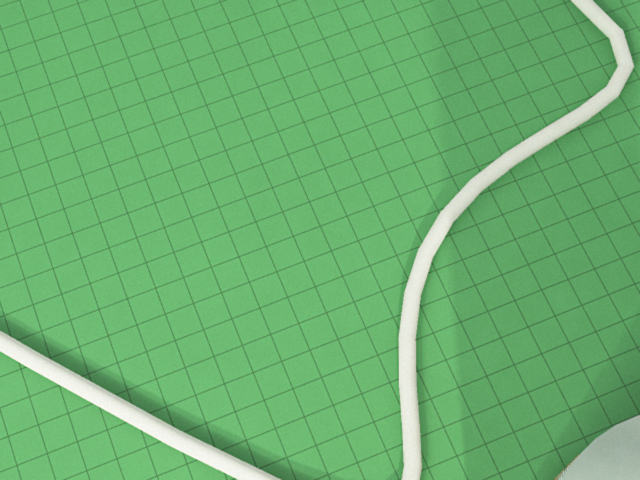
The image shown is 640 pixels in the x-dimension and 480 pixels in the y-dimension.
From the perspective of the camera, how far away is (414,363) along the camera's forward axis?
0.336 m

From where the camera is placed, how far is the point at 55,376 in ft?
1.098

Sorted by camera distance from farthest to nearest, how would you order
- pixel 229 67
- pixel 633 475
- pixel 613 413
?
pixel 229 67
pixel 613 413
pixel 633 475

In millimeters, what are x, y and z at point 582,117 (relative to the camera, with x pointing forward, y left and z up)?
(369, -88, 41)

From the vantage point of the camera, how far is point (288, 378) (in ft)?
1.112

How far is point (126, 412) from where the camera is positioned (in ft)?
1.082

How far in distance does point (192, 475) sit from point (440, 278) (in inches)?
3.90

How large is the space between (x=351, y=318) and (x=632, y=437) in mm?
147

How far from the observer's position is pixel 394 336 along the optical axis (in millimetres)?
344

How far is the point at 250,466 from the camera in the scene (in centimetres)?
32.4

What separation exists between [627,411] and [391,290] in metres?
0.081

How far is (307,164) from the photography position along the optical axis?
0.368 metres

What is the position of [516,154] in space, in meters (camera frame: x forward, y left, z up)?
(0.363, -0.065, 0.028)

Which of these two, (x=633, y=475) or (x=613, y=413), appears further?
(x=613, y=413)

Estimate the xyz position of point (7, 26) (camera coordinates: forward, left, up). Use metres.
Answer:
(0.390, 0.111, 0.076)

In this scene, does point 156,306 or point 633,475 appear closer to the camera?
point 633,475

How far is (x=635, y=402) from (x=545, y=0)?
148 mm

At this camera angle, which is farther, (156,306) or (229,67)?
(229,67)

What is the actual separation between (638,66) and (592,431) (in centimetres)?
13.1

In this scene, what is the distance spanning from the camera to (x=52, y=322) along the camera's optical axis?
34.7 centimetres

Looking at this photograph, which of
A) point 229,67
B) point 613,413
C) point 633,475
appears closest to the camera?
point 633,475

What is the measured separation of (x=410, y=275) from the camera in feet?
1.142

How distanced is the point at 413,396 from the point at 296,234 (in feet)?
0.217
